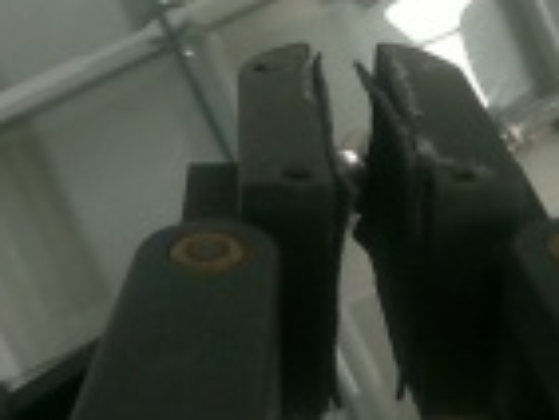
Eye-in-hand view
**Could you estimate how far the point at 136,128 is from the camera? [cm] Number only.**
16.6

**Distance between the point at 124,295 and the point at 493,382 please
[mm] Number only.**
37

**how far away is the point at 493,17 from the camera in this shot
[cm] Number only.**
16.2

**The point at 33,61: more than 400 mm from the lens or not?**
No.

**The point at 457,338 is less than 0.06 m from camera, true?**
No.

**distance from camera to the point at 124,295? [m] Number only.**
0.071

